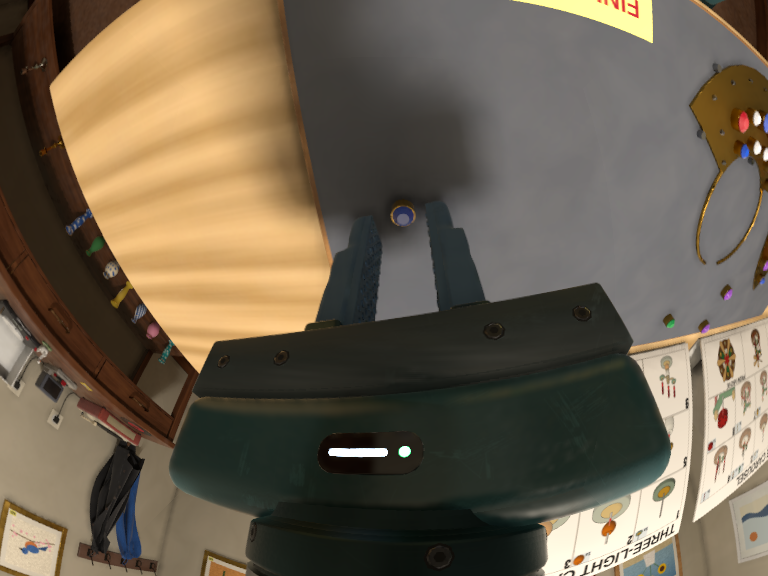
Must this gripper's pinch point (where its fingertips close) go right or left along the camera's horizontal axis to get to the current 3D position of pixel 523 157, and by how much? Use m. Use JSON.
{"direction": "right", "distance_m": 0.065}

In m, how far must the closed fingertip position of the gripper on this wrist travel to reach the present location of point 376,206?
0.024

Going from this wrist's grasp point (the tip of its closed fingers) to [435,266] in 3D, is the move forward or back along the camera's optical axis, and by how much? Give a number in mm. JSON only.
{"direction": "back", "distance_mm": 48}

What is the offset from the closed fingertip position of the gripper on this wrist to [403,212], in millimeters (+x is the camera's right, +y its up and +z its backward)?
(1, 8, -3)

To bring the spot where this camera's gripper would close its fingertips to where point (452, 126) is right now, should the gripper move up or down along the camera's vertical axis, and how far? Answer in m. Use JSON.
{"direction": "up", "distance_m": 0.048}

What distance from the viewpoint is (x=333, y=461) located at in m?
0.045

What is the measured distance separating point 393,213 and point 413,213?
1.1 cm

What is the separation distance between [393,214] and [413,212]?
0.036ft

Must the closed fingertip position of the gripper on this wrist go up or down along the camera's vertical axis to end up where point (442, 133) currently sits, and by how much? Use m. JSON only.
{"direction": "up", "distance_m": 0.045}

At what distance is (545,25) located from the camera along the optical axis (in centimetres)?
8.6

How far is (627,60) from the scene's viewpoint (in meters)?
0.085

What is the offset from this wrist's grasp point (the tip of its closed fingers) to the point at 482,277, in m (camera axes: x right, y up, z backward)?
(0.057, -0.025, -0.043)

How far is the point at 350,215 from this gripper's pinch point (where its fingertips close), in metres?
0.035

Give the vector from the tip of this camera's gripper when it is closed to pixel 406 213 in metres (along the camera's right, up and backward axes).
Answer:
(0.002, 0.007, -0.003)

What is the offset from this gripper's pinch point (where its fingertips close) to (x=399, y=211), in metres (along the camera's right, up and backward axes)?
(-0.001, 0.008, -0.003)

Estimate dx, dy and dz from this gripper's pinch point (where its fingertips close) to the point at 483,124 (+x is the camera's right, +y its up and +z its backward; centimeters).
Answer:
(4.0, 5.0, 2.2)

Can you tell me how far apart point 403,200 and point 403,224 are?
1.4cm

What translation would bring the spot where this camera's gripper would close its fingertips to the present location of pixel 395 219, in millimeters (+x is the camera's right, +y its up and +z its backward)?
(-4, 5, -6)

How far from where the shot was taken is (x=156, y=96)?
0.121m

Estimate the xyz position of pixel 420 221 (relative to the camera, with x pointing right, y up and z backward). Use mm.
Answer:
(21, 39, -167)
